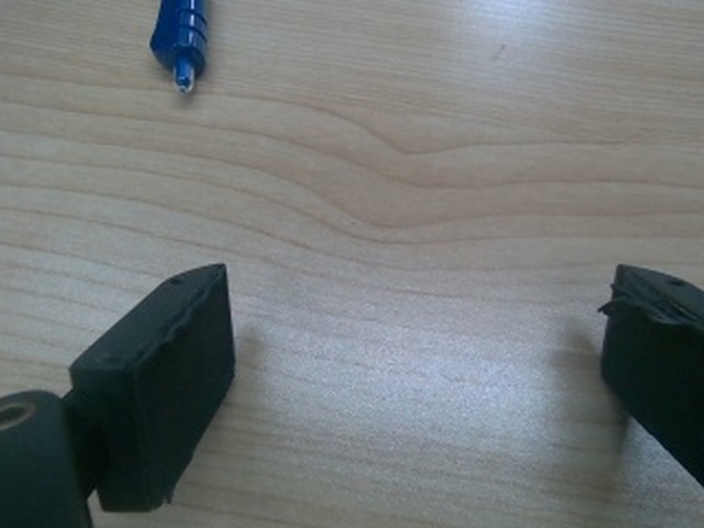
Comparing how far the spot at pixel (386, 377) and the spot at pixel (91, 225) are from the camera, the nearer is the spot at pixel (386, 377).
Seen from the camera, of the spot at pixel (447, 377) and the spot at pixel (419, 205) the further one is the spot at pixel (419, 205).
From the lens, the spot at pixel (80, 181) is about 5.2 in away.
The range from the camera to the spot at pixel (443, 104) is 5.5 in.
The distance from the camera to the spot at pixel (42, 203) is 5.1 in.
